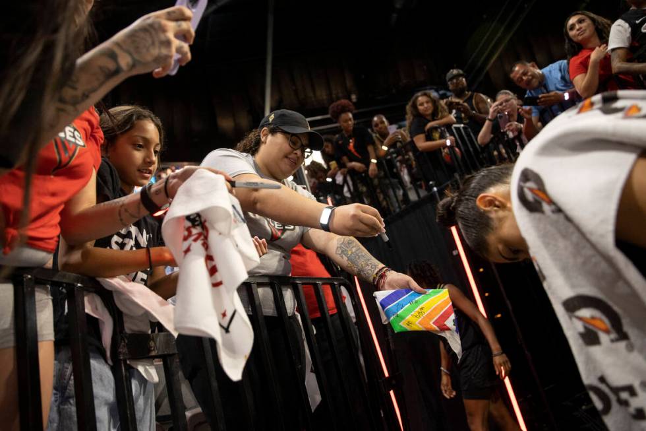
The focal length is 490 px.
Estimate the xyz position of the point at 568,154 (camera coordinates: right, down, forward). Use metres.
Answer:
(0.61, -0.15, 1.21)

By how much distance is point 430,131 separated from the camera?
5789mm

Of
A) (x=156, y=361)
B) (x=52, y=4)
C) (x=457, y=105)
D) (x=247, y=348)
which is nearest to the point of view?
(x=52, y=4)

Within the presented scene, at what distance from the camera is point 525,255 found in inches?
69.3

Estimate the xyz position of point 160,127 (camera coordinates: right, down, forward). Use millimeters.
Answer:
(-759, -410, 2268)

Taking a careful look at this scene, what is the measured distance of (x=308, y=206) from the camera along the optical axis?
2004 mm

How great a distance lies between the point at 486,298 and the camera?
5.17 meters

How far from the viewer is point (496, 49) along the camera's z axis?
9844 mm

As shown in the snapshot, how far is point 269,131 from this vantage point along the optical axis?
105 inches

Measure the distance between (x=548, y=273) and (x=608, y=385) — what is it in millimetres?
311

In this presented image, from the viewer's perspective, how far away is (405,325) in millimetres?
2664

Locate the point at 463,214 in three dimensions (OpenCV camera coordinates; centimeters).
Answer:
(53, -1, 184)

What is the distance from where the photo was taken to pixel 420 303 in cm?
261

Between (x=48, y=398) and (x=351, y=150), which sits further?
(x=351, y=150)

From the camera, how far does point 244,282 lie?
199 centimetres

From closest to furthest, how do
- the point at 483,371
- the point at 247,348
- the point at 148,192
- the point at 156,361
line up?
the point at 247,348 < the point at 148,192 < the point at 156,361 < the point at 483,371

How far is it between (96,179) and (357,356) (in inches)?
61.5

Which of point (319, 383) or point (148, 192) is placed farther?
point (319, 383)

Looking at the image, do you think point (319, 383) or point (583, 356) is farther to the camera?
point (319, 383)

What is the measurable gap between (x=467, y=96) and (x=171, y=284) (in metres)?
5.07

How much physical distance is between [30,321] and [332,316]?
173 centimetres

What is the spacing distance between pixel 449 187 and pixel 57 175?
4.31m

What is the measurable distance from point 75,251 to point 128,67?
27.3 inches
